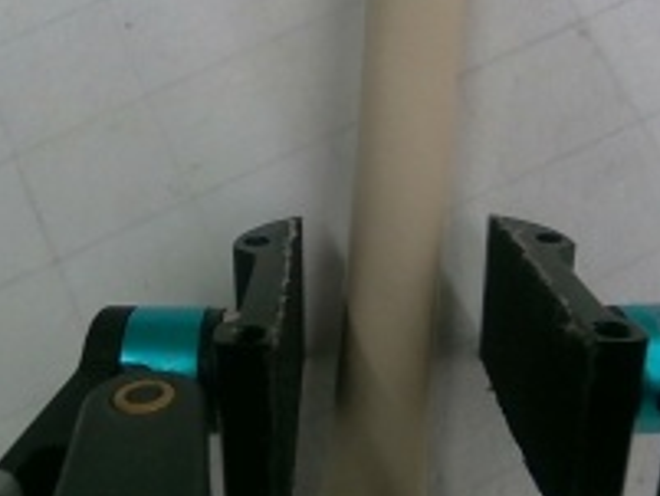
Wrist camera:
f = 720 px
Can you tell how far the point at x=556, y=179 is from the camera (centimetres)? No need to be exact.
Approximately 11 centimetres
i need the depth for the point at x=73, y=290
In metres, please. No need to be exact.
Approximately 0.11 metres
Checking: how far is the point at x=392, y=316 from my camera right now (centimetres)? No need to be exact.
Approximately 9 centimetres
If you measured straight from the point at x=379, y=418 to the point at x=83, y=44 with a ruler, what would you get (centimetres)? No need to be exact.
Approximately 8 centimetres
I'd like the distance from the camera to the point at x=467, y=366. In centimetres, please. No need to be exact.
Approximately 11 centimetres
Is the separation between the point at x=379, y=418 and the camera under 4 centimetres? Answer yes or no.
No
